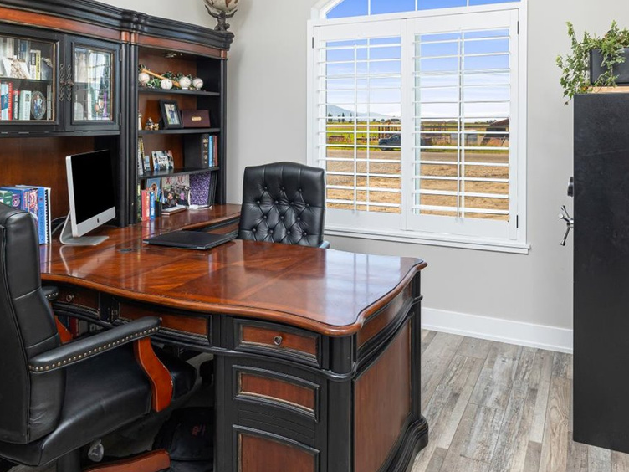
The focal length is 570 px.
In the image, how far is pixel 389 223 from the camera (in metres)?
4.19

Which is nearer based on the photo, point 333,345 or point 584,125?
point 333,345

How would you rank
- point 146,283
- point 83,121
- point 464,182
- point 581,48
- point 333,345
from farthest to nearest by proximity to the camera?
point 464,182
point 83,121
point 581,48
point 146,283
point 333,345

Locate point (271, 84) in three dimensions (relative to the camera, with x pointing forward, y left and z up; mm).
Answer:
(4516, 342, 1215)

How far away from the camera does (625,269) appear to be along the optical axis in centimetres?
239

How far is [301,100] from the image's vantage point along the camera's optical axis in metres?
4.40

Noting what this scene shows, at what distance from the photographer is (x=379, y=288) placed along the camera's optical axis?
210 centimetres

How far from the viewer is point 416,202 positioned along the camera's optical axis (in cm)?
405

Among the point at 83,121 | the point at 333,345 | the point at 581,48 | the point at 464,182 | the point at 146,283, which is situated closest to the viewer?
the point at 333,345

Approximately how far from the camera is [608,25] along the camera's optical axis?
3304 millimetres

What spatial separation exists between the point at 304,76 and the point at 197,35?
85 cm

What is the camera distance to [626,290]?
240 cm

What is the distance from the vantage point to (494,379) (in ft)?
10.7

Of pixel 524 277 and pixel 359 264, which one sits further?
pixel 524 277

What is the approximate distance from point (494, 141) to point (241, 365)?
2524 millimetres

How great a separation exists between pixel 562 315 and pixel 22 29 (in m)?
3.53

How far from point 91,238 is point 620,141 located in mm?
2677

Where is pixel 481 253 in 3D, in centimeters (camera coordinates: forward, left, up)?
(390, -117, -13)

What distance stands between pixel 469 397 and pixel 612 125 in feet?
5.17

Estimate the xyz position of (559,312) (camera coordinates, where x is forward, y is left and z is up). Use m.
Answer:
(3.67, -1.63, -0.51)

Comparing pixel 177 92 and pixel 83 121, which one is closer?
pixel 83 121

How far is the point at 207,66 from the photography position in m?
4.38

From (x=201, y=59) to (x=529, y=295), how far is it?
2.99 meters
